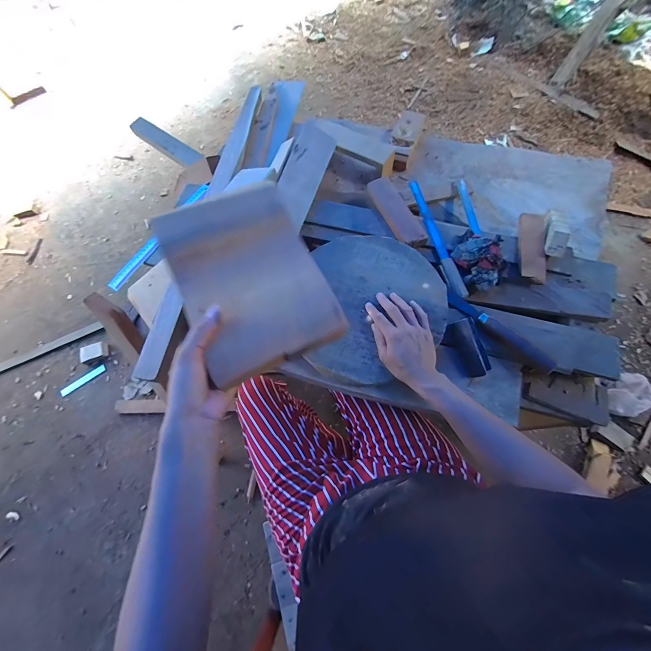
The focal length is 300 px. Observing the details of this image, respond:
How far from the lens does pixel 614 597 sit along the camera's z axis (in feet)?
0.523

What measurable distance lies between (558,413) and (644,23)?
8.442ft

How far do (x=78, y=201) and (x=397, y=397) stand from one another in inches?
81.81

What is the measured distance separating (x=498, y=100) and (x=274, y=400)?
213.0 centimetres

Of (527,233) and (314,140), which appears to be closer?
(527,233)

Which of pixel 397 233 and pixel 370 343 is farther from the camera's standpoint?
pixel 397 233

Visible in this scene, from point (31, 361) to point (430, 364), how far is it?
174.6 cm

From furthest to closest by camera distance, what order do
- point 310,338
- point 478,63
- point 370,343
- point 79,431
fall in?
point 478,63
point 79,431
point 370,343
point 310,338

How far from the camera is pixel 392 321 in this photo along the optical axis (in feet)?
1.668

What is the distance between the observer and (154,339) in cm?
53.6

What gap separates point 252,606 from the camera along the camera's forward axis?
0.975 meters

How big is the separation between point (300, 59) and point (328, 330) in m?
2.463

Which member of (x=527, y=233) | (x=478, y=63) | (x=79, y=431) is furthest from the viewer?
(x=478, y=63)

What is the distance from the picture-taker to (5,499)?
44.85 inches

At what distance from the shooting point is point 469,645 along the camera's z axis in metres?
0.159

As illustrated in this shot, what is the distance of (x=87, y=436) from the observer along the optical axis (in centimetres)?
120.5

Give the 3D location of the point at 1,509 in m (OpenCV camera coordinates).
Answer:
(-1.214, 0.690, 1.129)

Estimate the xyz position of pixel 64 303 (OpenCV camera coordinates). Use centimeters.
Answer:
(-126.5, -10.6, 146.1)

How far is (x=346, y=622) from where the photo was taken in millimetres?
186

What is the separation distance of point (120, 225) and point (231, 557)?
163.8cm

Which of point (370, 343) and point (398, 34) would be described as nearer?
point (370, 343)

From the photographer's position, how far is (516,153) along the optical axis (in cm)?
75.5

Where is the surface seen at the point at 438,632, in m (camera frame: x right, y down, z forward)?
(0.064, 0.174, 0.171)
